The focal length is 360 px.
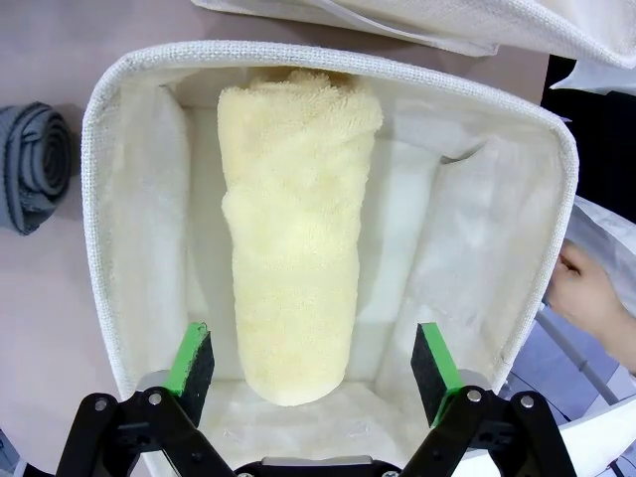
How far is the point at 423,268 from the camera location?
0.908 feet

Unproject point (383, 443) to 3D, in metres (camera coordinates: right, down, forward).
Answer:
(0.054, 0.168, 0.272)

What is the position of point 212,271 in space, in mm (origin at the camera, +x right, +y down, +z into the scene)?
(-80, 20, 262)

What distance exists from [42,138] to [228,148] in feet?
0.382

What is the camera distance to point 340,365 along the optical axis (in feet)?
0.777

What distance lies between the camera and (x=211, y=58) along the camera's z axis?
0.344 ft

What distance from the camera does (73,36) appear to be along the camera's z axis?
0.570ft

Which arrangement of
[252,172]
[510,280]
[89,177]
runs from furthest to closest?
[510,280] > [252,172] > [89,177]

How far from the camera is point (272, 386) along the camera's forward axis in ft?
0.751

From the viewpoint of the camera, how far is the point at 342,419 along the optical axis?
293 mm

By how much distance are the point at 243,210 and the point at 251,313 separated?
0.065 m

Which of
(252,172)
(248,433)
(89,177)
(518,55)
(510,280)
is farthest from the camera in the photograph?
(248,433)

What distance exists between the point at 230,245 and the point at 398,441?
0.704 ft

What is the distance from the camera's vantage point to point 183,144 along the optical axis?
204mm

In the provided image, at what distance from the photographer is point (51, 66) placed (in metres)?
0.179

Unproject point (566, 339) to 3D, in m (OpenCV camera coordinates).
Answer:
(1.141, 0.432, 1.351)

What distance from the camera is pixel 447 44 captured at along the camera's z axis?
8.09 inches

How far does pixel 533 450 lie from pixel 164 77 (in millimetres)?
182

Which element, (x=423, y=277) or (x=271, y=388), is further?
(x=423, y=277)

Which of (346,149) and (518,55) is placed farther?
(518,55)

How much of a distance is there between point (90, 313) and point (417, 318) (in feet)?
0.913

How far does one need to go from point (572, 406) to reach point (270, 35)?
2.419 m
